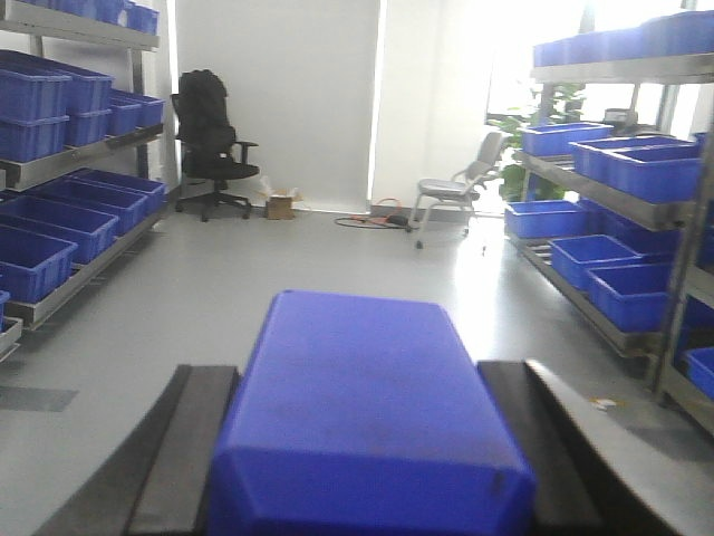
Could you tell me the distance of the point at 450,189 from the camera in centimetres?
383.6

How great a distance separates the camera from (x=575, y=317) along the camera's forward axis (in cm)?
285.6

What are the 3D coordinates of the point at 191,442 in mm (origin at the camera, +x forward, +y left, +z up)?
(87, 25, -30)

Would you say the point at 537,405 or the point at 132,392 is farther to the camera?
the point at 132,392

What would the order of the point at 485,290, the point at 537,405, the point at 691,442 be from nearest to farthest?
the point at 537,405 < the point at 691,442 < the point at 485,290

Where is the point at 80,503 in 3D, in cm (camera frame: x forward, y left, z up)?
(7.2, 3.5, -3.2)

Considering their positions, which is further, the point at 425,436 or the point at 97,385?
the point at 97,385

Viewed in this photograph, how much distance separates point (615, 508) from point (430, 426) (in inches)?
1.03

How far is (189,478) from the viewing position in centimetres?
8.0

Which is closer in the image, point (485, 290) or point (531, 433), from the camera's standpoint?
point (531, 433)

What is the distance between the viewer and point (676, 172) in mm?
2120

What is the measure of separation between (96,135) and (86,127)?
0.137m

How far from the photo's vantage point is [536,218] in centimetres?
347.2

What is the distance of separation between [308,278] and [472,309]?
93.2 cm

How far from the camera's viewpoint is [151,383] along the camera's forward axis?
2034 millimetres

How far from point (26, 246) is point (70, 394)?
73.4 cm

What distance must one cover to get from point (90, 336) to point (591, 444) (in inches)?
99.73

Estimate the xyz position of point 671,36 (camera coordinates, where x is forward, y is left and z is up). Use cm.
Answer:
(217.4, -122.1, 82.8)

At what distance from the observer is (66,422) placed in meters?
1.787

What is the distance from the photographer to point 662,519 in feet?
0.219

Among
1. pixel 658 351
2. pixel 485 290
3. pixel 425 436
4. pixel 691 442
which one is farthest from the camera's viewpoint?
pixel 485 290

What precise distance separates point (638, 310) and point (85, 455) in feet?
6.649

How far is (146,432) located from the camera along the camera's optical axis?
0.088 m
